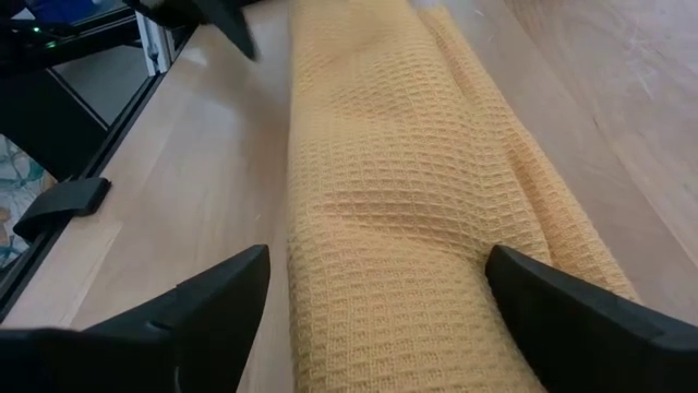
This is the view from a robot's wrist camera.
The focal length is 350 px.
Ranking the surface at (400,83) and the surface at (505,371) by distance from the camera, which comes out farther? Reply in plain English. Answer: Ranking the surface at (400,83) and the surface at (505,371) by depth, the farther comes out as the surface at (400,83).
distance camera the surface at (520,254)
Use inches. Reply in plain English. Answer: From the lens, the surface at (520,254) is about 3.9 inches away.
How far away does the surface at (468,183) sit from the point where this was shot? Use inches. Reply in plain English. Answer: The camera sees the surface at (468,183) at a depth of 4.1 inches.
If you measured straight from the surface at (470,227) to the surface at (520,254) with a ruler, what would you get? Use inches. Reply in plain English. Answer: The surface at (470,227) and the surface at (520,254) are 0.6 inches apart.
2 inches: is the surface at (470,227) farther than that from the camera? Return a boolean. Answer: true
Is distance camera to the surface at (509,352) smaller than 5 inches? Return a boolean. Answer: true
What distance separates the surface at (332,325) from the camera? Use inches. Reply in plain English. Answer: The picture puts the surface at (332,325) at a depth of 3.3 inches.
